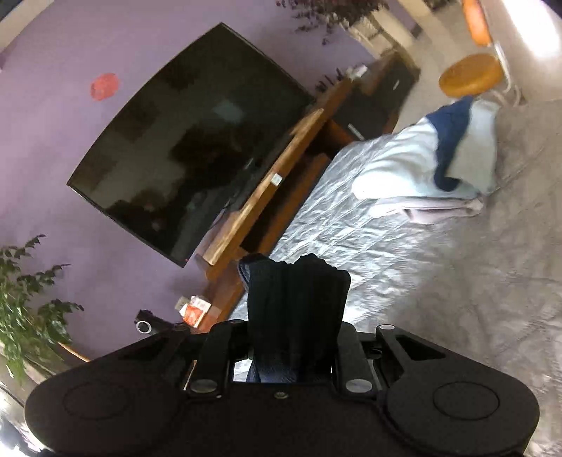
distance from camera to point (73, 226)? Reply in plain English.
The depth of point (73, 226) is 103.6 cm.
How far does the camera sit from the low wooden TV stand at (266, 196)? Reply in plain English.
The camera's distance to the low wooden TV stand at (266, 196) comes out to 100.2 cm.
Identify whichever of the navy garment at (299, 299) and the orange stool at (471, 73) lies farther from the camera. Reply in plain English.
As for the navy garment at (299, 299) and the orange stool at (471, 73), the farther away is the orange stool.
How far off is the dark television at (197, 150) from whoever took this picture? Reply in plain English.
The distance between the lens and the dark television at (197, 150) is 101.4 cm.
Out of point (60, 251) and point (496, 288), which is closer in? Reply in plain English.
Of the two, point (60, 251) and point (496, 288), the one nearest the camera is point (496, 288).
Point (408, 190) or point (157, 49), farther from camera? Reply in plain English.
In this photo, of point (408, 190) and point (157, 49), the more distant one is point (157, 49).
